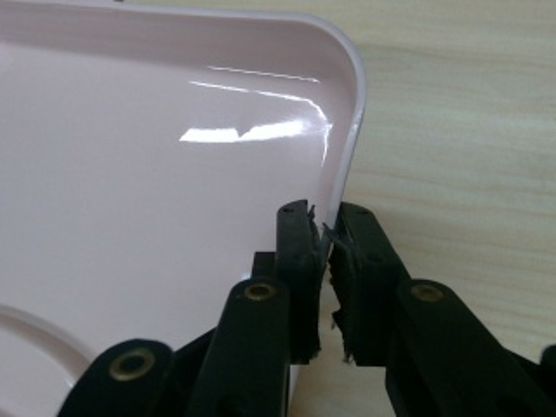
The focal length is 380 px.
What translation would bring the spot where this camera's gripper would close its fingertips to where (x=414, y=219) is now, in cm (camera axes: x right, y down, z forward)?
(6.2, 0.0, 9.2)

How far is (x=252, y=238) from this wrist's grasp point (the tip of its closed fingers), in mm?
69

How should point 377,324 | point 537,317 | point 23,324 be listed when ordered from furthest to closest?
point 23,324
point 537,317
point 377,324

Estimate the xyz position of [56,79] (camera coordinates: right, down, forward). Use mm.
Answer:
(-123, -72, 213)

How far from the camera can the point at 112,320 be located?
19.6 centimetres

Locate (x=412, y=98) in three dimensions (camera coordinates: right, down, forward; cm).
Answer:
(7.7, -6.3, 21.1)

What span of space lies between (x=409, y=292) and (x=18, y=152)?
0.764ft

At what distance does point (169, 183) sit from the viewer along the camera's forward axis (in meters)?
0.191

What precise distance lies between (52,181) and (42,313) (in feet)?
0.236

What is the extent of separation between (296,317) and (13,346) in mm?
197

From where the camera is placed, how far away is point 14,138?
22.0 cm

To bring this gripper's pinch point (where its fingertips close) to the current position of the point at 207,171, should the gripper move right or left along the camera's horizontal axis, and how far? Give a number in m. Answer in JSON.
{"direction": "left", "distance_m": 0.046}

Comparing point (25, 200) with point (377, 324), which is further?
point (25, 200)

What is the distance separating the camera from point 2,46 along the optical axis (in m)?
0.224

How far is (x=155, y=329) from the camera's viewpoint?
7.51 inches

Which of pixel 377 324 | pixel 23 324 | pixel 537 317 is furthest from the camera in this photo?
pixel 23 324

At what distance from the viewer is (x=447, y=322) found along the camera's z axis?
63mm

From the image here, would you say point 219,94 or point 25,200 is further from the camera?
point 25,200

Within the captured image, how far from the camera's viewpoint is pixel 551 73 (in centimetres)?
19.2

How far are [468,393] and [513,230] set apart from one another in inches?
6.69

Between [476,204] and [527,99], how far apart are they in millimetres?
61

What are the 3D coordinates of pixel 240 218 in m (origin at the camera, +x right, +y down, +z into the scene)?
(-0.017, 0.004, 0.178)

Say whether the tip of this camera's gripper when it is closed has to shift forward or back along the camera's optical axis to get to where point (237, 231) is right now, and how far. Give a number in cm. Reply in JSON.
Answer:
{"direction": "forward", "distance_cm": 6.7}

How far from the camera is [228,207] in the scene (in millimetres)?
180

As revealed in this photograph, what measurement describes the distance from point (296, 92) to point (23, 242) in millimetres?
171

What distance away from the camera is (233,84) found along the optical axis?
18.0cm
